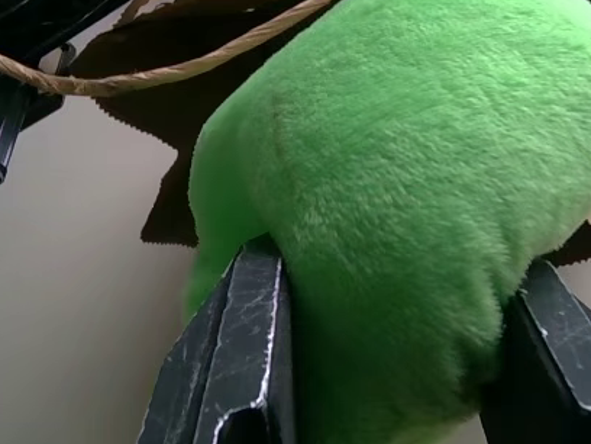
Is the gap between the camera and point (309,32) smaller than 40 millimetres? No.
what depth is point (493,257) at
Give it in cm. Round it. 7 centimetres.
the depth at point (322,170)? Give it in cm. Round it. 8 centimetres.
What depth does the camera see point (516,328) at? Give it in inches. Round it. 3 inches.
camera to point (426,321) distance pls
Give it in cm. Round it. 7 centimetres.
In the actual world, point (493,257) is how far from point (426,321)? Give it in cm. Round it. 1 centimetre.
